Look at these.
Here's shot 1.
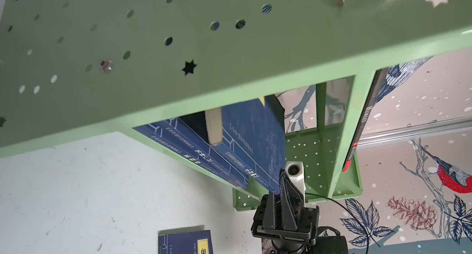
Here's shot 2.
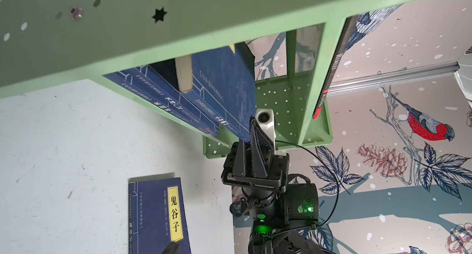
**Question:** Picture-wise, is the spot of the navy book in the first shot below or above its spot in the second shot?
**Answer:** below

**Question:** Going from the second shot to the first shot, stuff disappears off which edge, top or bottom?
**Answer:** bottom

